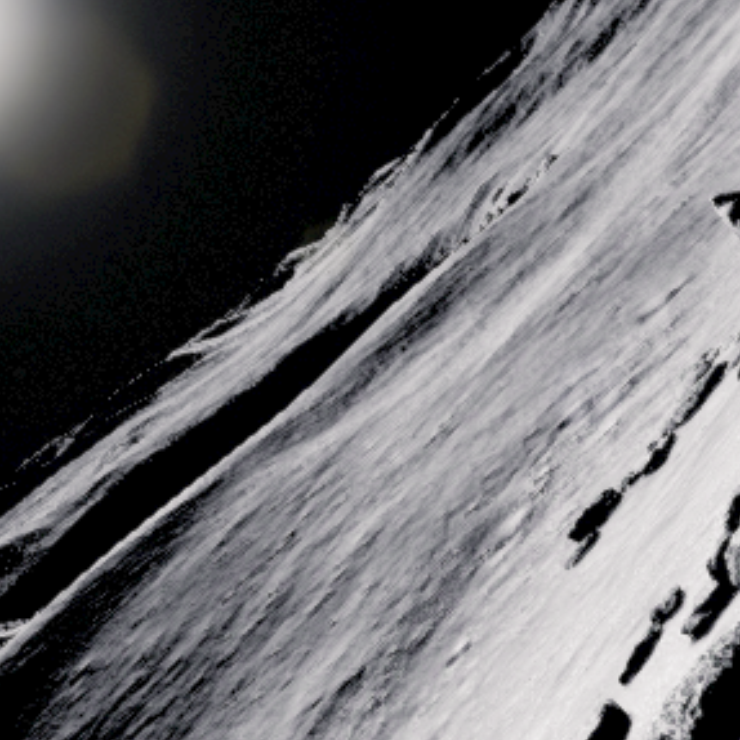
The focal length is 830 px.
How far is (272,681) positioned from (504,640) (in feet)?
50.3

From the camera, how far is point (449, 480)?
28.9m

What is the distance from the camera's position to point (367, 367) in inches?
2726

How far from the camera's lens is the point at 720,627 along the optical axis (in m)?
6.93

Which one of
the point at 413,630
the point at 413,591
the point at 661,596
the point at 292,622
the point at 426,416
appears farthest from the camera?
the point at 426,416

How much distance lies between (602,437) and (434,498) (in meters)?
9.09

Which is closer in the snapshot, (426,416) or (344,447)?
(426,416)

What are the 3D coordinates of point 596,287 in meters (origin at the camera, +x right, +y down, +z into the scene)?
(9.11, -3.33, 32.09)

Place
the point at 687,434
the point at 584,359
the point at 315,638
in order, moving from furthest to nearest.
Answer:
the point at 315,638
the point at 584,359
the point at 687,434

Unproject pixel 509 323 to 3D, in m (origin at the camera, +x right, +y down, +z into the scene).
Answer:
(7.37, -2.49, 42.52)

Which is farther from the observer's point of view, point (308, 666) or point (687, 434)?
point (308, 666)

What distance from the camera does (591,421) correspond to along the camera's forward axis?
2274 cm

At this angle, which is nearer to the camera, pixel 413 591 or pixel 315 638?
pixel 413 591

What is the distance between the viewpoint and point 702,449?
43.0 ft

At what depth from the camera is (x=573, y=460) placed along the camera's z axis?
21743 millimetres

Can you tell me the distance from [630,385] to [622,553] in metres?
9.75

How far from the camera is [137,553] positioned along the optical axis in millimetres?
63235

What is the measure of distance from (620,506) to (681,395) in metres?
3.04

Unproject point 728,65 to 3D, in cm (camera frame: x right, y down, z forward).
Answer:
(2358, -2000, 5106)

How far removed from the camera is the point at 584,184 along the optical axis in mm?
66481

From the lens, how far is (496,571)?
20.6 metres

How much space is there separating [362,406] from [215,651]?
80.3 ft

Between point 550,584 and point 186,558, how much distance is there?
41.0m
